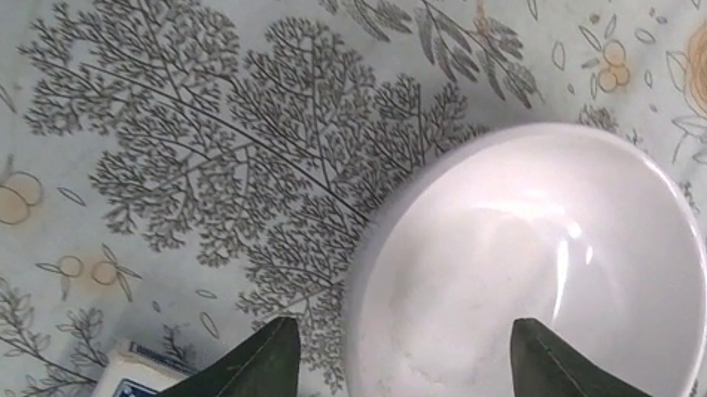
<question>Does reaching the white bowl at column 539, row 229 mean moving the hand left or right?
(A) right
(B) left</question>
<answer>A</answer>
<question>How far ahead, along the approach direction, is the white bowl at column 539, row 229 from the gripper fingers?
(A) 119 mm
(B) 26 mm
(C) 12 mm
(D) 55 mm</question>
<answer>D</answer>
